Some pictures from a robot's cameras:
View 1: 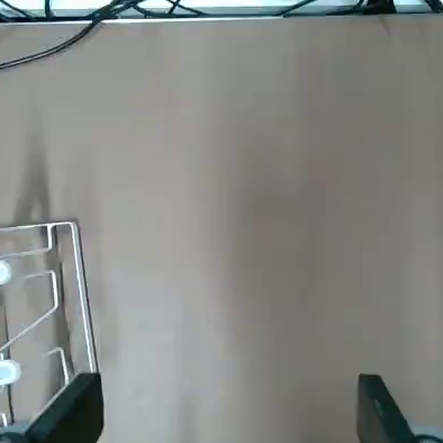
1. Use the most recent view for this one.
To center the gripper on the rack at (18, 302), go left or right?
Pretty sure it's left.
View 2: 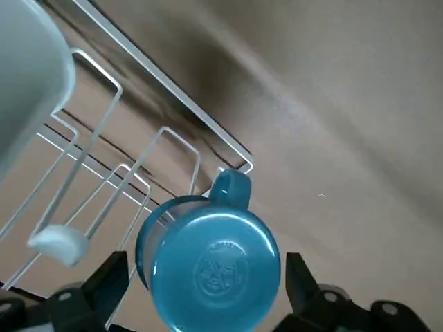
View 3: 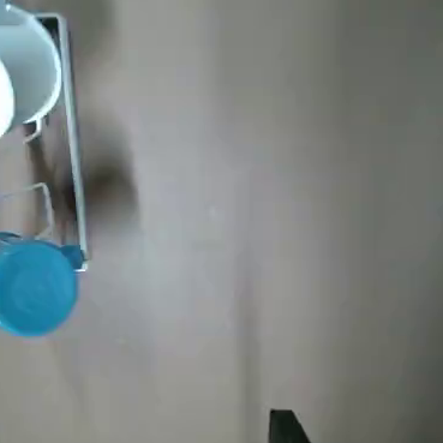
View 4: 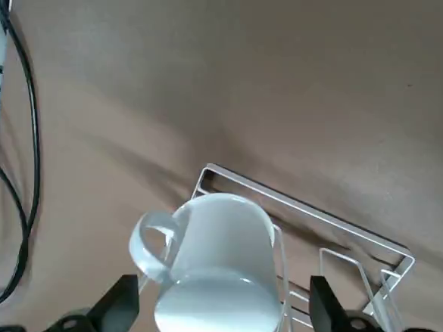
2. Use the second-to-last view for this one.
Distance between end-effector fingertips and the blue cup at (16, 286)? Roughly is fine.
The fingertips are 0.17 m from the blue cup at (16, 286).
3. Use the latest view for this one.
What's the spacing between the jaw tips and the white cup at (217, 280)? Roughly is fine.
The fingertips are 0.01 m from the white cup at (217, 280).
